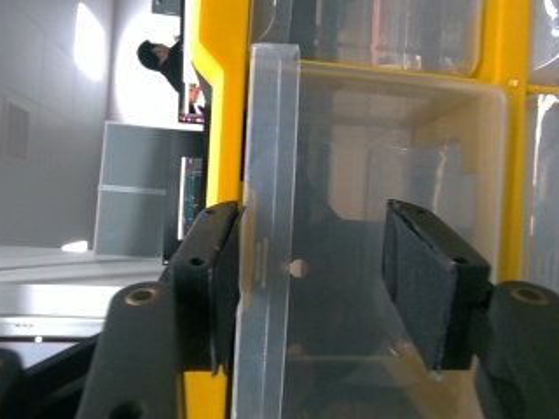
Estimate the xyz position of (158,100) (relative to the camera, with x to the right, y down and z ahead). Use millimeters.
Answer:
(-1043, -937, 3218)

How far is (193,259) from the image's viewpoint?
71 millimetres

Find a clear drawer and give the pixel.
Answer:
[357, 243]

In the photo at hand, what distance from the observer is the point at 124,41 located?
326.0cm

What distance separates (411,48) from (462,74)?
0.065 feet

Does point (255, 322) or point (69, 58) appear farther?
point (69, 58)

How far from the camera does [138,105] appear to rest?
10.565 feet

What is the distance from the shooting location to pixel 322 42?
12.1cm

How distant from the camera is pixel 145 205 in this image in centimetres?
171.3

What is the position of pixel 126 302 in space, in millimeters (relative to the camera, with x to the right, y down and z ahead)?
(-27, 16, 66)

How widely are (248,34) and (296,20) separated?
1.8 centimetres

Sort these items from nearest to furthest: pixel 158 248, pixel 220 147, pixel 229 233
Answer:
pixel 229 233, pixel 220 147, pixel 158 248

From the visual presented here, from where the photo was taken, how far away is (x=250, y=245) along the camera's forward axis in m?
0.086

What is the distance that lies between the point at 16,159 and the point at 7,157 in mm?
71

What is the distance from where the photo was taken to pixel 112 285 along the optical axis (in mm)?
1220

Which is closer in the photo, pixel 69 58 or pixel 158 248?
pixel 158 248

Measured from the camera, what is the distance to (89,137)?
116.38 inches

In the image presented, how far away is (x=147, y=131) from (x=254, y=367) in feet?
5.868
